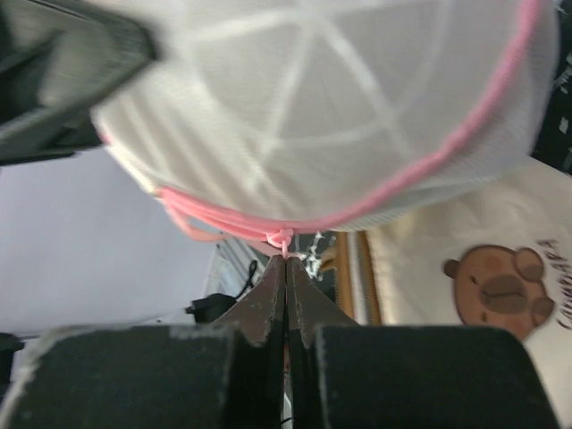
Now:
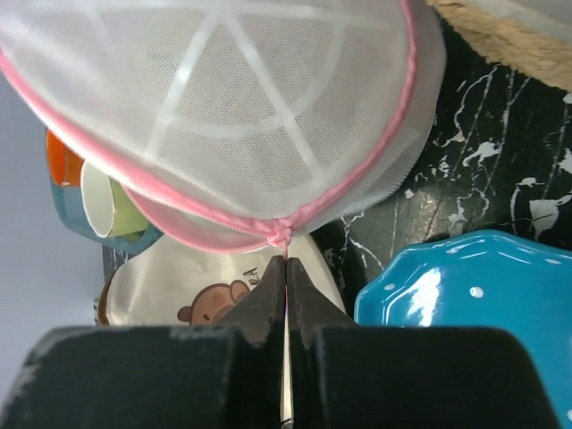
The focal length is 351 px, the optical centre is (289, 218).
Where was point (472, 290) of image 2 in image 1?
out of view
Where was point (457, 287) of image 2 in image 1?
out of view
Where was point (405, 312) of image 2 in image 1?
out of view
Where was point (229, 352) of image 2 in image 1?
on the gripper
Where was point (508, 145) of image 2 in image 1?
out of view
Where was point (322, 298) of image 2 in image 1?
on the gripper
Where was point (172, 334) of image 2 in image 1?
on the gripper
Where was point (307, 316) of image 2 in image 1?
on the gripper
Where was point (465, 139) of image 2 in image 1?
out of view
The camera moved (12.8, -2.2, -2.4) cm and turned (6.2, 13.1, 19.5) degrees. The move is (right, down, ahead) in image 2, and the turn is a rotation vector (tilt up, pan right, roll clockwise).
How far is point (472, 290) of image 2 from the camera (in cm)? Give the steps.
Match in image 1: out of view, so can't triangulate
Estimated depth ≈ 21.7 cm
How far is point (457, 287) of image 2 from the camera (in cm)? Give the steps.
Match in image 1: out of view, so can't triangulate
Estimated depth ≈ 22.3 cm
